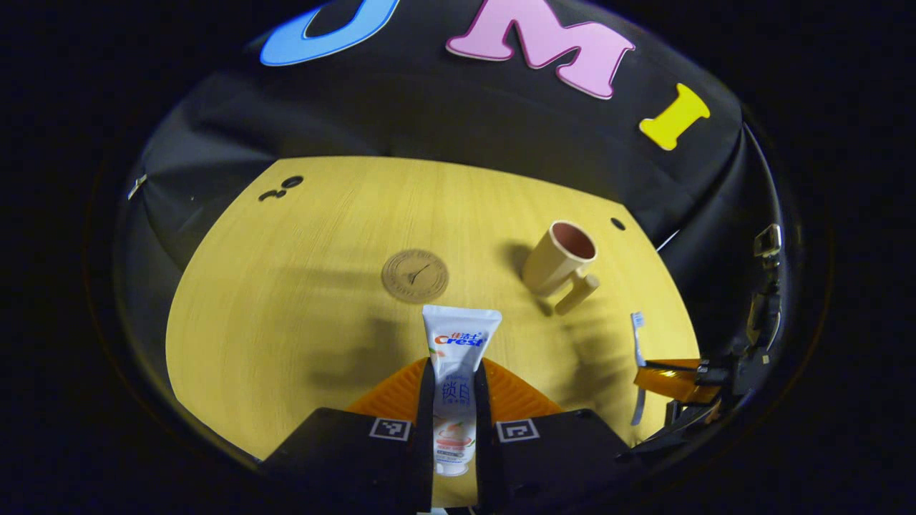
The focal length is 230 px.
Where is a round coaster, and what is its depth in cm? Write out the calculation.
Position in the image: (415, 274)
Endpoints: (383, 267), (447, 283)
Span in pixels = √((447 - 383)² + (283 - 267)²) = 66 px
Physical span ≈ 9.5 cm
Depth = focal length · physical span / span in pixels = 230 · 9.5 / 66 = 33.1 cm
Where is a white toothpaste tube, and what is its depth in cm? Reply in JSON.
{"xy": [459, 327], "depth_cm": 13.2}
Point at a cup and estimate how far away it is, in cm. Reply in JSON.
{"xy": [564, 252], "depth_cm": 24.7}
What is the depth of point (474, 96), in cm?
33.1
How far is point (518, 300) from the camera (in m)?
0.323
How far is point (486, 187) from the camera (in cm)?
51.4
